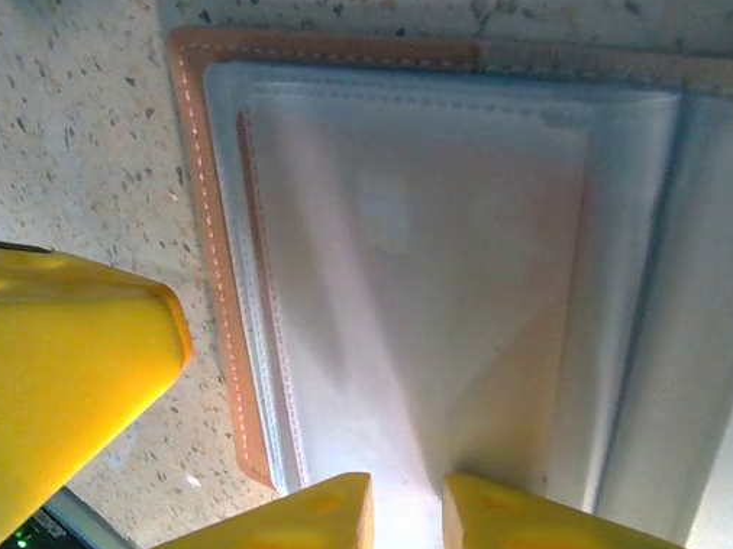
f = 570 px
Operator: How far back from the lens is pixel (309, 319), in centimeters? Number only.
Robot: 10.6
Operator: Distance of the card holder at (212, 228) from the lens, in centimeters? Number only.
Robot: 12.3
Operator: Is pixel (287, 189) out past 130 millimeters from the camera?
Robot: nope
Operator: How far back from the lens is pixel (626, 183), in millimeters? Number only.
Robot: 63
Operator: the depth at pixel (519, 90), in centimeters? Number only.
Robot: 6.7
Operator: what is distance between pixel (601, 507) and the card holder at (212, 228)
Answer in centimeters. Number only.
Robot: 9.1
